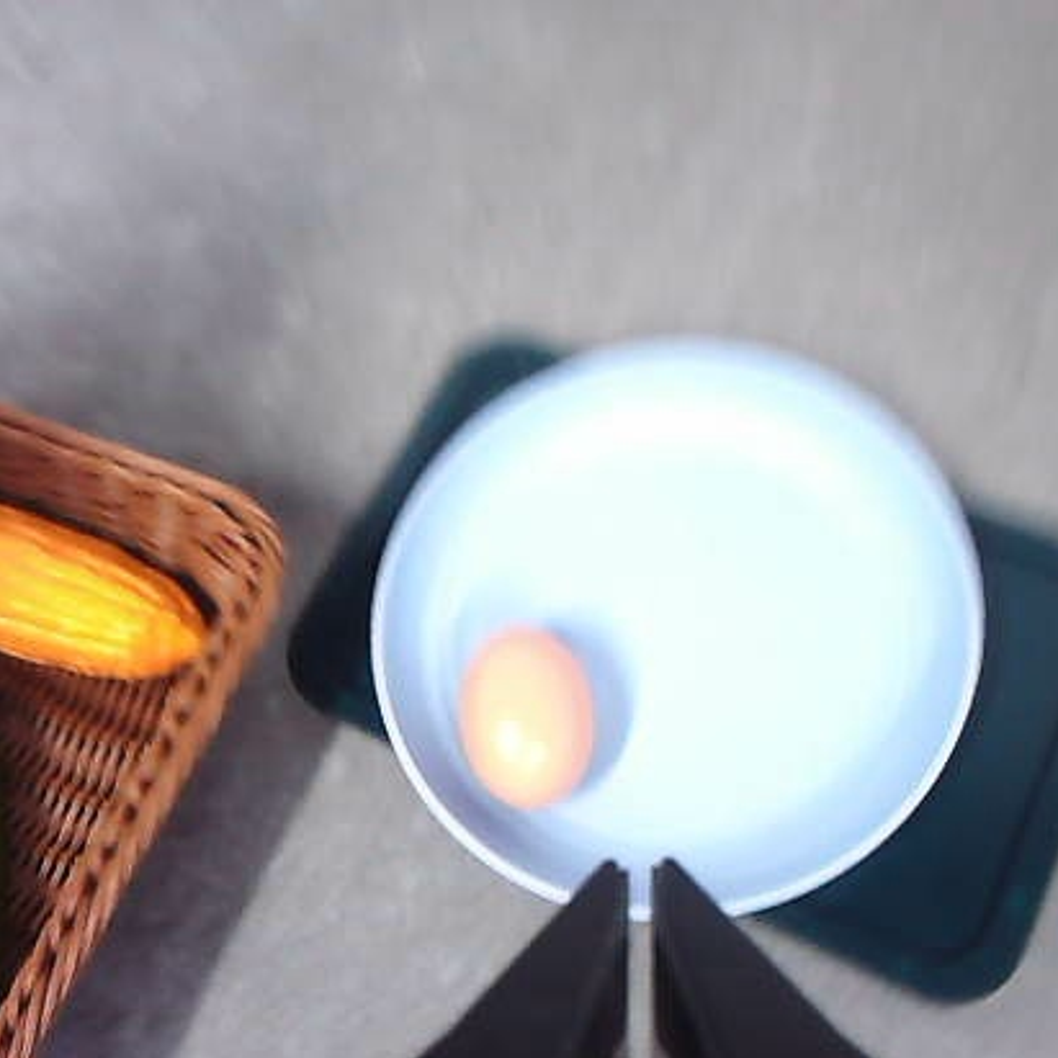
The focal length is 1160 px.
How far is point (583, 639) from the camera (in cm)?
40.6
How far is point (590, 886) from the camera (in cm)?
11.7
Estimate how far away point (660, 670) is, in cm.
40.0
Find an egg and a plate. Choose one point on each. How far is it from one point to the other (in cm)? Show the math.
Egg: pixel (523, 701), depth ≈ 36.0 cm
Plate: pixel (734, 534), depth ≈ 41.3 cm
Gap across the image ≈ 8.9 cm
Depth gap = 41.3 - 36.0 = 5.3 cm
Distance = √(gap across the image² + depth gap²) = √(8.9² + 5.3²) = 10.4 cm
